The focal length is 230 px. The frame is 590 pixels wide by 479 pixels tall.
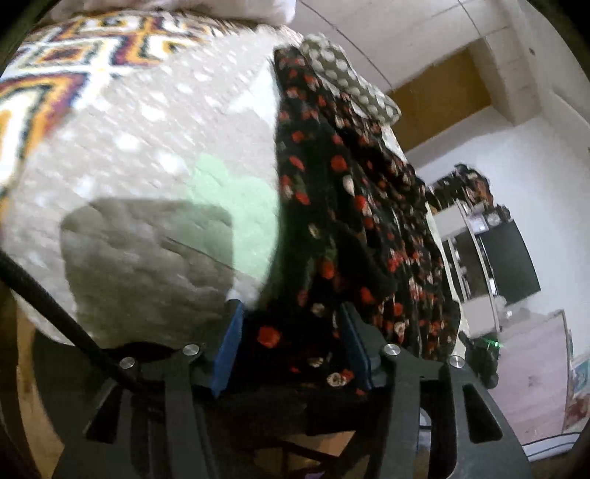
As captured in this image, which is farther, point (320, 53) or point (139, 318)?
point (320, 53)

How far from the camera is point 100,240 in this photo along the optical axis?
7.1cm

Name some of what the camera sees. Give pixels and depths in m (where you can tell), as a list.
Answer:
- beige dotted quilt (148, 155): 0.090 m
- television (509, 254)
- spotted pillow (347, 77): 0.524 m

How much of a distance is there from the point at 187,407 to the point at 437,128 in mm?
3844

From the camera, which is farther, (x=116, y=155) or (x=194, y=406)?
(x=116, y=155)

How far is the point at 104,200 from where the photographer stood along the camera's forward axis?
7.2 centimetres

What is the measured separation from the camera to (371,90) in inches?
23.23

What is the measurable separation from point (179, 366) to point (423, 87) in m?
3.427

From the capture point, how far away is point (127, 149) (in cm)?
8.2

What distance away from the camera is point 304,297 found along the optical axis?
4.85 inches

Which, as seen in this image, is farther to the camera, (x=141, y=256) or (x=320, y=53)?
(x=320, y=53)

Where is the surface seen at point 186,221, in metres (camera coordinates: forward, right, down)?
(0.098, -0.050, -0.012)

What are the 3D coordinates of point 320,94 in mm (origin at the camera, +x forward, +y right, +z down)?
(228, 33, -184)

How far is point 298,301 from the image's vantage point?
0.401 feet

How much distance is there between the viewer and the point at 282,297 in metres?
0.125

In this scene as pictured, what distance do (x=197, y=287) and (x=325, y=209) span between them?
8.9 cm

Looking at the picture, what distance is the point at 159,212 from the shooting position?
90mm

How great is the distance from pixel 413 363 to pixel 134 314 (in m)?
0.117
